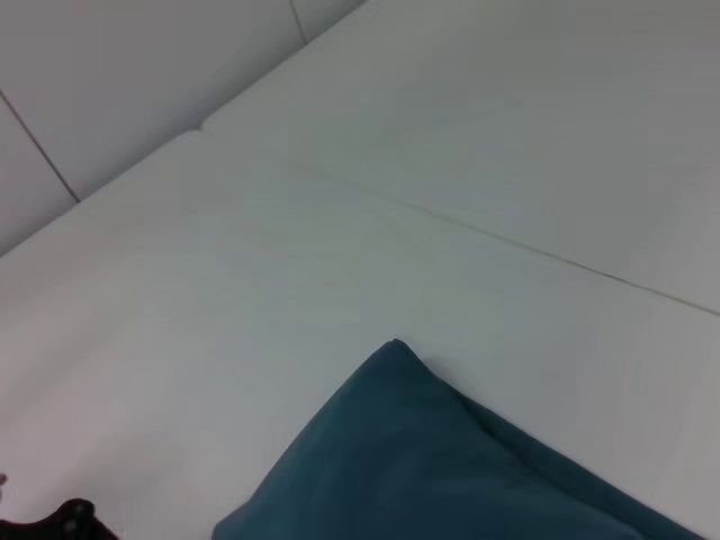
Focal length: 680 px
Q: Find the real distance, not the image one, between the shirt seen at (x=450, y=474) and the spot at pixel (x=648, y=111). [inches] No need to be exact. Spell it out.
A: Fifteen inches
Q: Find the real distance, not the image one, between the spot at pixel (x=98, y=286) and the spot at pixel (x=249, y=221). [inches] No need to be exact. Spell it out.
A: Six inches
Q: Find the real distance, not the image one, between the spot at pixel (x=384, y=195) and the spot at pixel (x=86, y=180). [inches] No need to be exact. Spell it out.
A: Sixteen inches
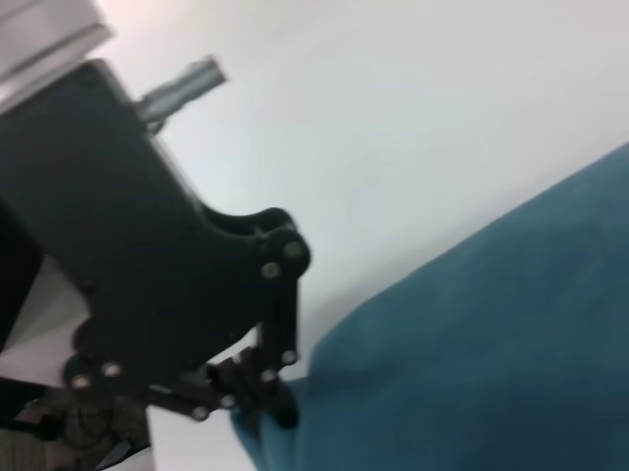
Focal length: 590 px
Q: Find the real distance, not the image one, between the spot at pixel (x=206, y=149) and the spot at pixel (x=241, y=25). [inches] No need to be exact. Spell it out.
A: Four inches
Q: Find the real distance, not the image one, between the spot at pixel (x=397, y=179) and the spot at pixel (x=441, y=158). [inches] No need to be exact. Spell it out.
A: One inch
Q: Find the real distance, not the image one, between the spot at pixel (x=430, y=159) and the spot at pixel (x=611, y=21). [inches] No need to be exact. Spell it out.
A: Four inches
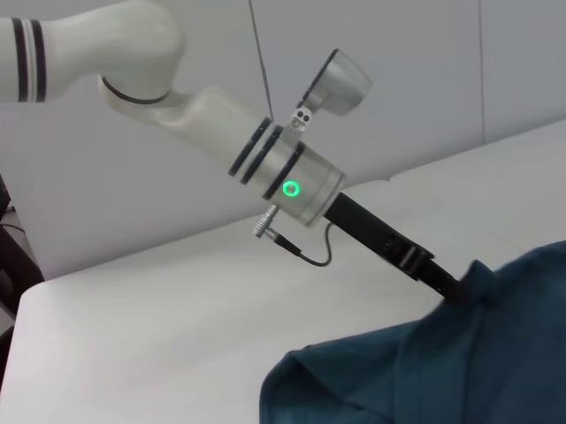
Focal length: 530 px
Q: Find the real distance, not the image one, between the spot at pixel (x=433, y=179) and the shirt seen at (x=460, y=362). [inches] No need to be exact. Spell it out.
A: Eighteen inches
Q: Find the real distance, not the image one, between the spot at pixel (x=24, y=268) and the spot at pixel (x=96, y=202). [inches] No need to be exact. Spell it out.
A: Forty-three inches
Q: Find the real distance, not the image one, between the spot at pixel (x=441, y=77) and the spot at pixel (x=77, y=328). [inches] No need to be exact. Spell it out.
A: Twenty-seven inches
